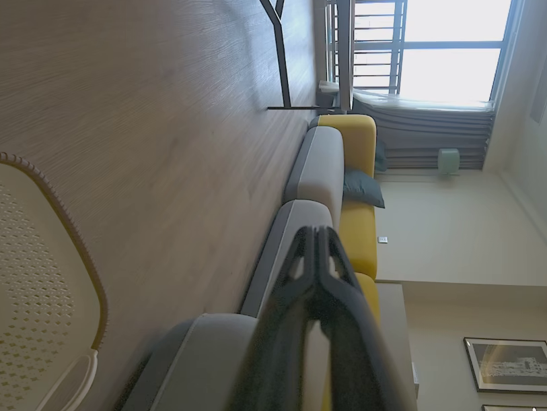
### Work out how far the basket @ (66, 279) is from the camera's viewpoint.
The depth is 19.1 in.

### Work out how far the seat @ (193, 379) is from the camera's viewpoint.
The depth is 27.5 in.

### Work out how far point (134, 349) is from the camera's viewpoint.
The depth is 31.9 in.

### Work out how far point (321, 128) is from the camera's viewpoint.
The depth is 111.3 in.

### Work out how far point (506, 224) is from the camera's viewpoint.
The depth is 112.6 in.

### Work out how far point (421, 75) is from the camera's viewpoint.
The depth is 138.2 in.

